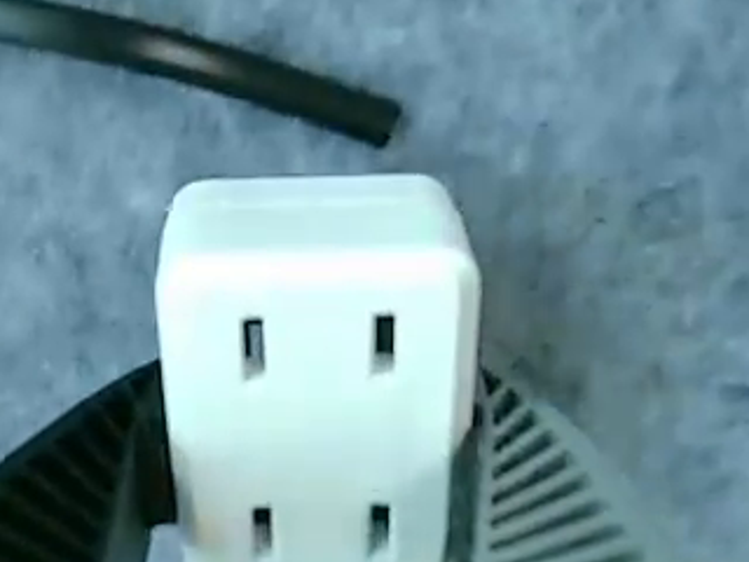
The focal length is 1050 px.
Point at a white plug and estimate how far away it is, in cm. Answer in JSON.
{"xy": [317, 296], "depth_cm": 10.3}
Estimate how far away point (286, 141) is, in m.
0.125
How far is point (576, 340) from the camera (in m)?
0.131
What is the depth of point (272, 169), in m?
0.126
